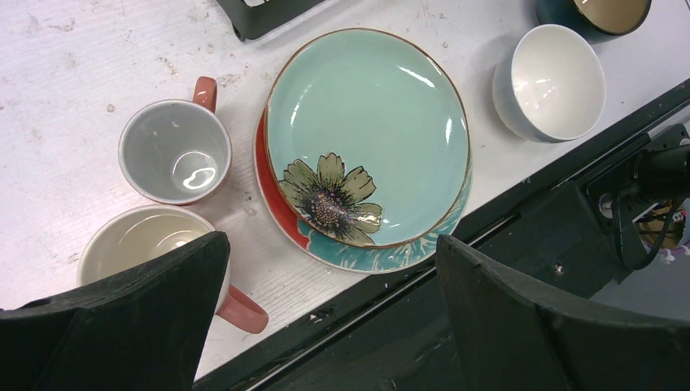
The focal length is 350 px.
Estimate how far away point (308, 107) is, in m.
0.319
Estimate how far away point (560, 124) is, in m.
0.373
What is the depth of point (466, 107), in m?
0.390
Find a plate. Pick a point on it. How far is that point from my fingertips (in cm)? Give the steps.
Where the fingertips would meet: at (330, 240), depth: about 14.9 cm
Plate: at (367, 138), depth: about 33.6 cm
Forward = object depth - fingertip depth = 33.6 - 14.9 = 18.7 cm
Right of the fingertips: about 2.8 cm
Down from the fingertips: about -7.6 cm
Total distance = sqrt(forward^2 + right^2 + down^2) = sqrt(18.7^2 + 2.8^2 + (-7.6)^2) = 20.4 cm
